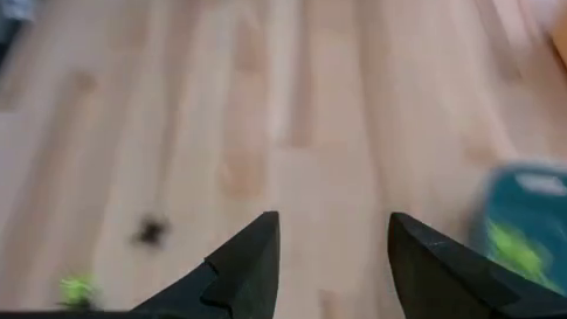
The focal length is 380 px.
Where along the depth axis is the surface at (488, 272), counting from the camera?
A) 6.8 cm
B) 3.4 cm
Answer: A)
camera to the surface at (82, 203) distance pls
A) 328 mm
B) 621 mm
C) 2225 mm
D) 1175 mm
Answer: A)
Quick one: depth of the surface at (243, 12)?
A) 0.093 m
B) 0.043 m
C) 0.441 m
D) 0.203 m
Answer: C)
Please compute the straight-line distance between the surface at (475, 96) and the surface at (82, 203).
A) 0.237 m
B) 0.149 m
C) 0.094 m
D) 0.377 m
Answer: D)
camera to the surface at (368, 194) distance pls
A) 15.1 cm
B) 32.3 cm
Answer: B)
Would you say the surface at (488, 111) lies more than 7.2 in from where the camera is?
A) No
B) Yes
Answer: B)
